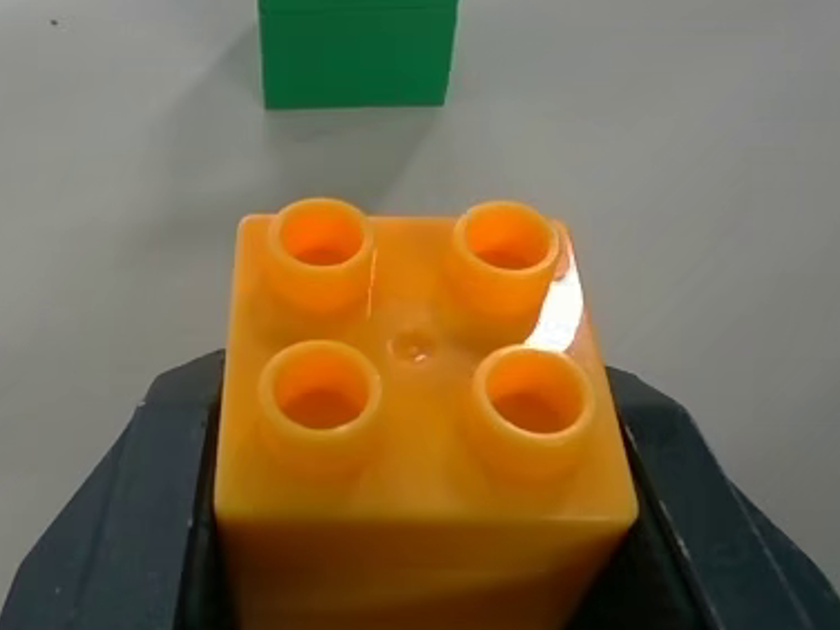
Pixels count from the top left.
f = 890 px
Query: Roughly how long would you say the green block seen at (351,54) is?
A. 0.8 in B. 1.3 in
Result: B
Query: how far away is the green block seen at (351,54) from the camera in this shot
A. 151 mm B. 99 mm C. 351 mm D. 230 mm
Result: A
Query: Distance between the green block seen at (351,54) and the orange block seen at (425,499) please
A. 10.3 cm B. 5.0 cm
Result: A
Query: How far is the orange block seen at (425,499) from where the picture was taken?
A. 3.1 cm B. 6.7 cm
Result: B
